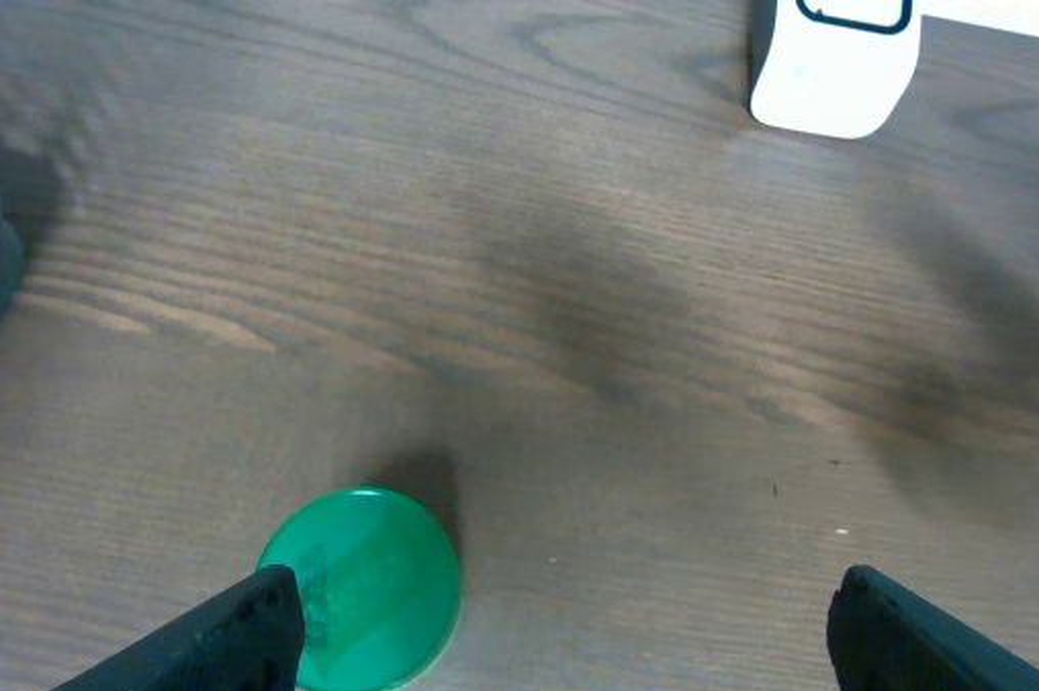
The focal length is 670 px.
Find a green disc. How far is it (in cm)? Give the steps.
Position in the image: (363, 544)
Opposite edges: (333, 493), (400, 686)
Apparent size = √((400 − 333)² + (686 − 493)²) = 204 px
Physical size ≈ 6.4 cm
Distance = focal length × physical size / apparent size = 670 × 6.4 / 204 = 21.0 cm
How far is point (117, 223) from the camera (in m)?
0.339
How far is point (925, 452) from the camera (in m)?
0.350
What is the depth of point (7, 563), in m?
0.272
